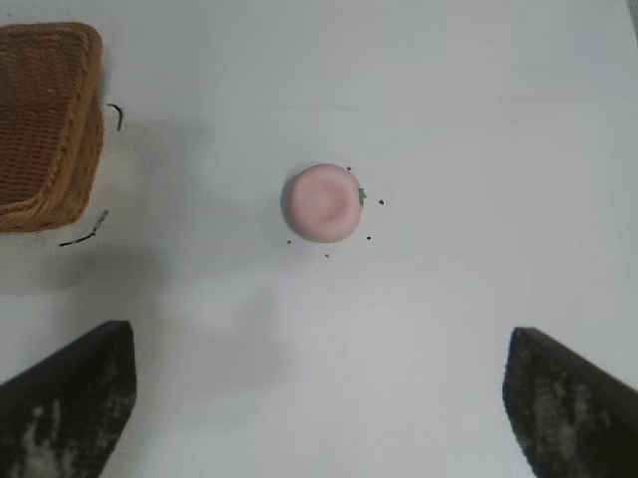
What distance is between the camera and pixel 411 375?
32.9cm

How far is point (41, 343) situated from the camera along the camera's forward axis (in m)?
0.346

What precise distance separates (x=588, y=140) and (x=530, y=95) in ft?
0.166

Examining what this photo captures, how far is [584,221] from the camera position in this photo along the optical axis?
345mm

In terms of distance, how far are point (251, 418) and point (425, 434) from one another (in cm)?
11.0

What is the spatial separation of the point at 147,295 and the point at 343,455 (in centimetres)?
16.6

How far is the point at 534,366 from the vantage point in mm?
108

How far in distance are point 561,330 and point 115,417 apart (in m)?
0.297

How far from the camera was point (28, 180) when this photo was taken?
0.368 meters

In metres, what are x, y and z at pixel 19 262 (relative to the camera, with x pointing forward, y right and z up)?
(0.359, -0.210, -0.024)

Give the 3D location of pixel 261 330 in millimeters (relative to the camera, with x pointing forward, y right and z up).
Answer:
(341, -40, -68)

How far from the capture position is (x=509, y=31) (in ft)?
1.240

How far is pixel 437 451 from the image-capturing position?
31.9 centimetres

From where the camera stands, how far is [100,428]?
10.4 centimetres

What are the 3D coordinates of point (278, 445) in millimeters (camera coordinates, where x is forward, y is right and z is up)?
(325, -28, -138)

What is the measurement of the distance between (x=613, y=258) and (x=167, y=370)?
301mm

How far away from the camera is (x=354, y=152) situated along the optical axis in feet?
1.194

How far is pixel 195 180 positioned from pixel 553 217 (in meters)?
0.248
